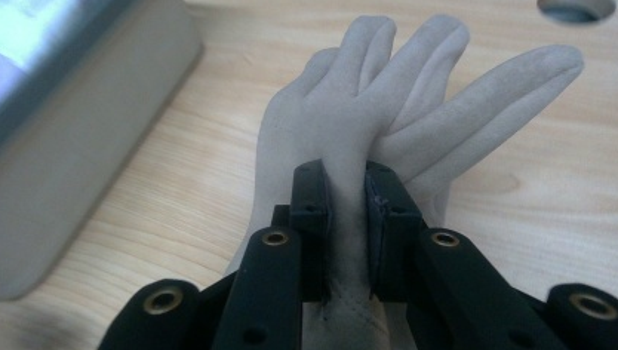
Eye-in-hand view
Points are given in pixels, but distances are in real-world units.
Going straight from the point at column 614, row 192 to the point at column 261, row 33 covers twenty-seven centimetres.
The distance between the lens and the point at column 414, row 28 is twenty-six centimetres.
The estimated depth of the point at column 295, row 236 from the camera is seven centimetres.
Of the point at column 261, row 33 and the point at column 125, row 156, the one farther from the camera is the point at column 261, row 33.
Seen from the camera, of the point at column 614, row 192 and the point at column 375, row 150 the further one is the point at column 614, row 192.
The depth of the point at column 516, row 252 is seventeen centimetres.
